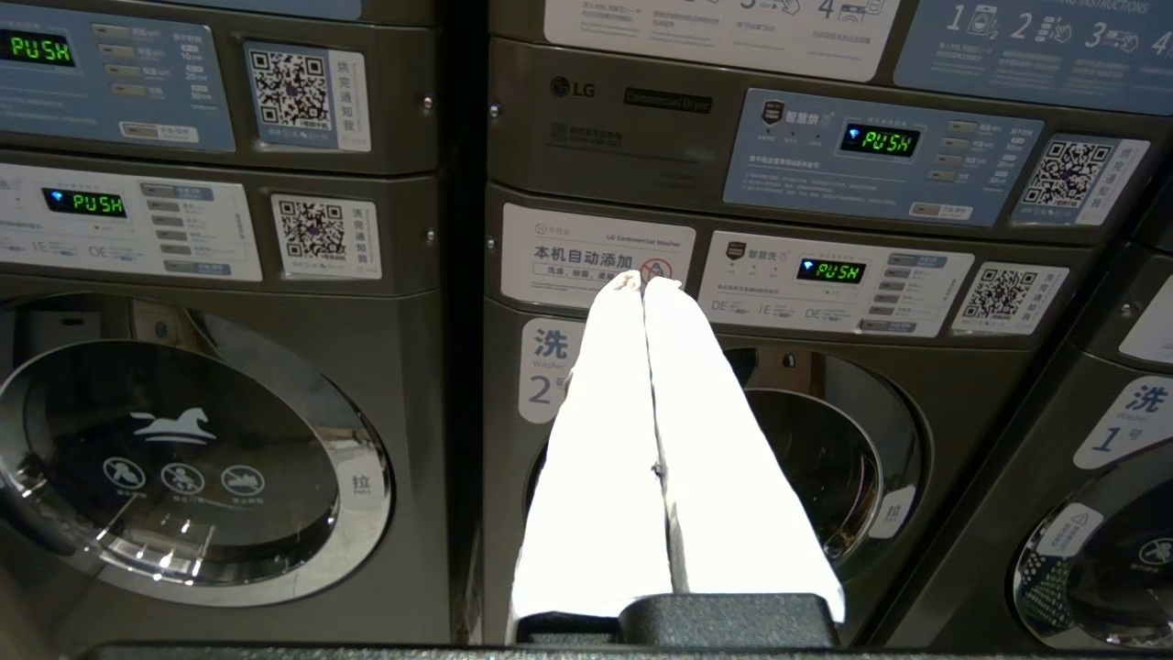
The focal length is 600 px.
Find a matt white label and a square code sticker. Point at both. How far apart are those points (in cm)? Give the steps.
Matt white label: pixel (95, 221), depth ≈ 57.9 cm
Square code sticker: pixel (327, 227), depth ≈ 60.2 cm
Difference across the image ≈ 21.7 cm
Depth difference = 60.2 - 57.9 = 2.3 cm
Total distance = √(difference across the image² + depth difference²) = √(21.7² + 2.3²) = 21.8 cm
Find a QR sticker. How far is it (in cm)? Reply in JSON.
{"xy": [1073, 161], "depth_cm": 57.2}
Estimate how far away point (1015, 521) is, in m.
0.85
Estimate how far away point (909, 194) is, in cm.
57.6
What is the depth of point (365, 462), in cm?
78.4
